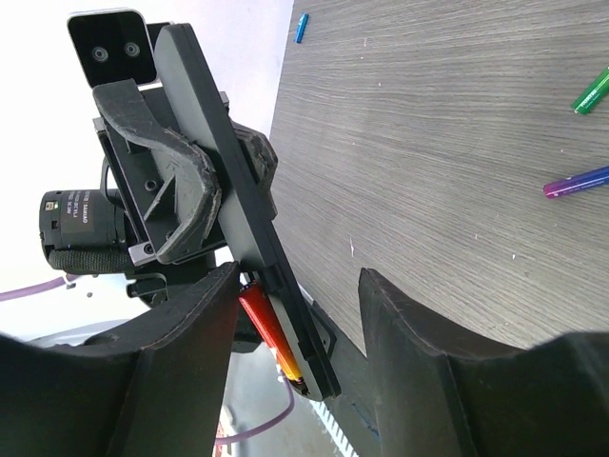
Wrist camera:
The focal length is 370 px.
<question>I'm trying to figure out if the point at column 250, row 34 or the point at column 477, row 120 is closer to the camera. Which?</question>
<answer>the point at column 477, row 120</answer>
<question>What is the depth value of the point at column 280, row 54 (inches)?</question>
<answer>roughly 26.0 inches</answer>
<question>If you stretched a string from the point at column 178, row 310 straight to the point at column 383, row 300, how long would it be (inches)?</question>
<answer>roughly 2.1 inches</answer>
<question>how far away is the point at column 178, row 310 from the camera in this shot
Report lengths in inches.</question>
<answer>roughly 3.7 inches</answer>
<question>What's the length of the vector from the point at column 423, row 208 to the point at column 477, row 120 (inches)?</question>
<answer>roughly 3.5 inches</answer>
